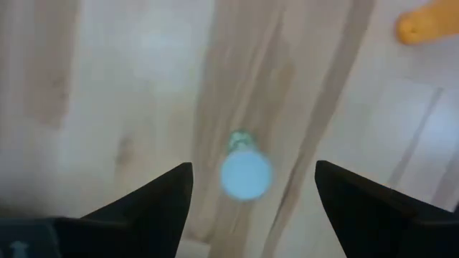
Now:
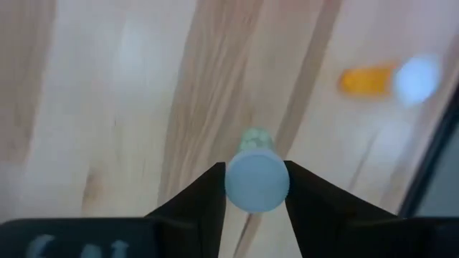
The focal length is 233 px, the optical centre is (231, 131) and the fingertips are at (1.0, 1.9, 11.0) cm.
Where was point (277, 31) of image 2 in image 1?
out of view
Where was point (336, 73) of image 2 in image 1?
[392, 18]
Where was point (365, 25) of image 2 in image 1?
out of view
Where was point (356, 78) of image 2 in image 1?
[418, 21]
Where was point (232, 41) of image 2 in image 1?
out of view
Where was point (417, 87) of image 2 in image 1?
out of view
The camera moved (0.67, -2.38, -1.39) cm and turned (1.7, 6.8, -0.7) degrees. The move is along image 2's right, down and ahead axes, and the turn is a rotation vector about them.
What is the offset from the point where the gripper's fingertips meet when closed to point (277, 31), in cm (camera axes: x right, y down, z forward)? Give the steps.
In image 1: out of view, so can't triangulate
Depth by eye ≈ 17.1 cm
Right of the camera = (x − centre x) × depth ÷ focal length = (277 − 231) × 17.1 ÷ 233 = 3.4 cm
Down from the camera = (y − centre y) × depth ÷ focal length = (31 − 131) × 17.1 ÷ 233 = -7.3 cm
From the fingertips = (right, down, depth) − fingertips = (3.4, -7.3, 17.1) − (1.0, 1.9, 11.0) = (2.4, -9.2, 6.1) cm
Between the fingers? no
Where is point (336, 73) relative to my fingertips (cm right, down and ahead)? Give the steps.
In image 1: (392, 18)
Lens distortion: small
Corrected for the turn = (392, 18) rotated by (-1.7, -6.8, 0.7) degrees = (354, 36)
Shift in y = 36 − 73 = -37 px
Pixels from centre = 36 − 131 = -95 px
Depth = (focal length × move down − pixels from centre × move ahead) ÷ shift = (233 × (-2.38) − (-95) × (-1.39)) ÷ (-37) = (-554.54 − 132.05) ÷ (-37) = -686.59 ÷ (-37) = 18.6 cm
Right of the camera = (x − centre x) × depth ÷ focal length = (336 − 231) × 18.6 ÷ 233 = 8.4 cm
Down from the camera = (y − centre y) × depth ÷ focal length = (73 − 131) × 18.6 ÷ 233 = -4.6 cm
From the fingertips = (right, down, depth) − fingertips = (8.4, -4.6, 18.6) − (1.0, 1.9, 11.0) = (7.4, -6.5, 7.6) cm
Between the fingers? no
